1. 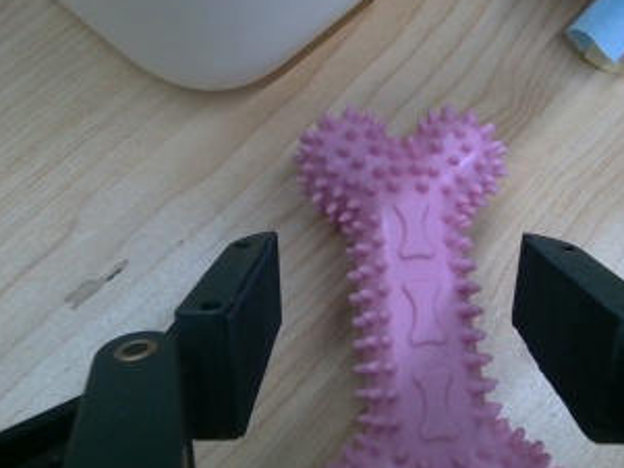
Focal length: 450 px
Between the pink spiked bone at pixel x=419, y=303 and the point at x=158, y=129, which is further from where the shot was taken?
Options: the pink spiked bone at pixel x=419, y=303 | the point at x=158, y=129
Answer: the point at x=158, y=129
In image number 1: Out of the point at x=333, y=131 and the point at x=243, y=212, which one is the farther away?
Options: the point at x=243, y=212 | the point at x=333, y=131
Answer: the point at x=243, y=212
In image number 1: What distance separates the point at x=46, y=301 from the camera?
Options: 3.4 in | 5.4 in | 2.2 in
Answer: 5.4 in
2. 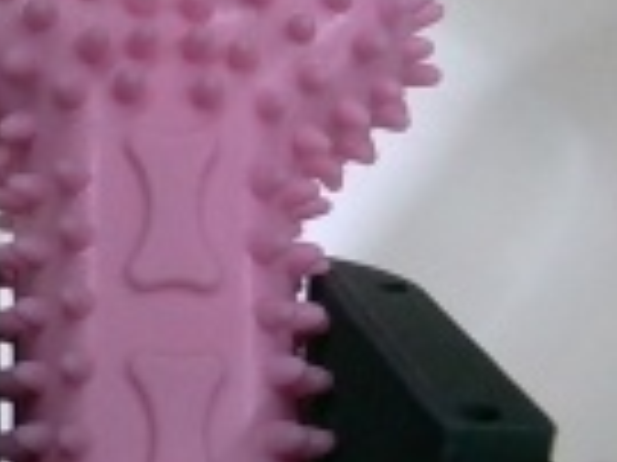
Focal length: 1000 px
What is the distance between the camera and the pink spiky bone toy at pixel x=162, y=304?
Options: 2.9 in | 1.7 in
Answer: 2.9 in
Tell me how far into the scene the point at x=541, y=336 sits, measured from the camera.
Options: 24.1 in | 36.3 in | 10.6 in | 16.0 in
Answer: 10.6 in
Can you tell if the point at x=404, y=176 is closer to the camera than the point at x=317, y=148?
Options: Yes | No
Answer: No
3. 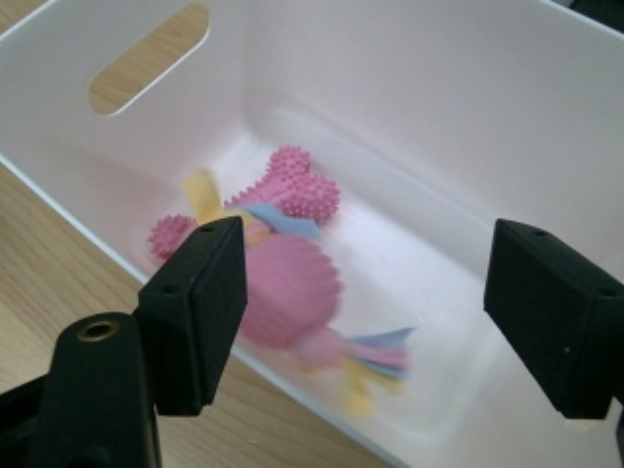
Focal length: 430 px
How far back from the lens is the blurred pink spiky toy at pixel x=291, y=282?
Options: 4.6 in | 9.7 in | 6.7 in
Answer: 9.7 in
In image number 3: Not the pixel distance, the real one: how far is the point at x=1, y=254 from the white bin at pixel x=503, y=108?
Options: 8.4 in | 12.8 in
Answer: 12.8 in
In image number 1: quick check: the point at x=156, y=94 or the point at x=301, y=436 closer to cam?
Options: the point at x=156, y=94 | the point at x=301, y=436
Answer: the point at x=301, y=436
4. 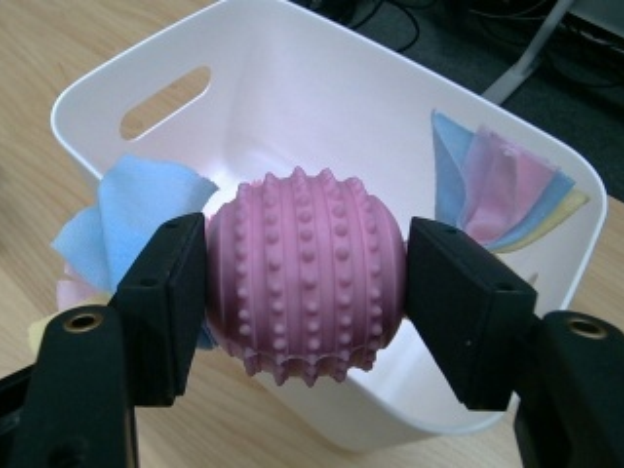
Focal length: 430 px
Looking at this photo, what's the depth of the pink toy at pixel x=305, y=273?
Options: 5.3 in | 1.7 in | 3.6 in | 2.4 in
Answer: 3.6 in
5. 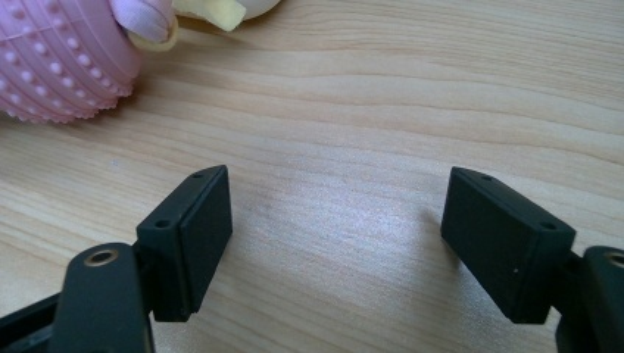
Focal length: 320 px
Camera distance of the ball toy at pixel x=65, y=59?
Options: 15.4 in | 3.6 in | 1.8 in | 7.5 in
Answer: 3.6 in
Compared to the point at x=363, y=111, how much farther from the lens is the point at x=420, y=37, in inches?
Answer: 0.9 in.
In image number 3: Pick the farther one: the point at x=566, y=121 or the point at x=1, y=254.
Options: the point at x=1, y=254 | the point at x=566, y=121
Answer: the point at x=1, y=254
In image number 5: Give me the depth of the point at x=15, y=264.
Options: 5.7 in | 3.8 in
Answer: 3.8 in
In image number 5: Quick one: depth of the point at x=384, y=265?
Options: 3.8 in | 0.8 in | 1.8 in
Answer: 3.8 in
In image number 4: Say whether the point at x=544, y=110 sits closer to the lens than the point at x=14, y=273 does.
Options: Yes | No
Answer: No
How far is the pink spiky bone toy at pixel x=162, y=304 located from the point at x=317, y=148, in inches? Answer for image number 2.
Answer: 0.7 in.
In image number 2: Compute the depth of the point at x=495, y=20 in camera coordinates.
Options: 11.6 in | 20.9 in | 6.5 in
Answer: 11.6 in
